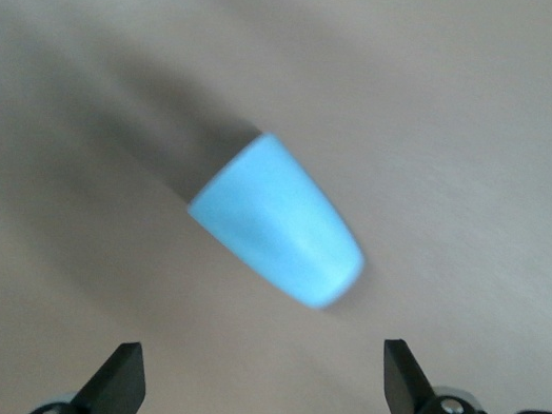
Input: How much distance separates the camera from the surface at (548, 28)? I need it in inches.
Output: ~10.7in
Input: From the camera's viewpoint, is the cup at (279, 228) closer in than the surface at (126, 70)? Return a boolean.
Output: True
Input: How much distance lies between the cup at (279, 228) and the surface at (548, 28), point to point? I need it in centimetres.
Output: ~23.3cm
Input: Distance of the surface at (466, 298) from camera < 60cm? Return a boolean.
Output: True
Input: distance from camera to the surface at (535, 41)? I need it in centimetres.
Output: ~27.4cm
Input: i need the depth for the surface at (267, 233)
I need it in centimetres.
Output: ~25.4cm
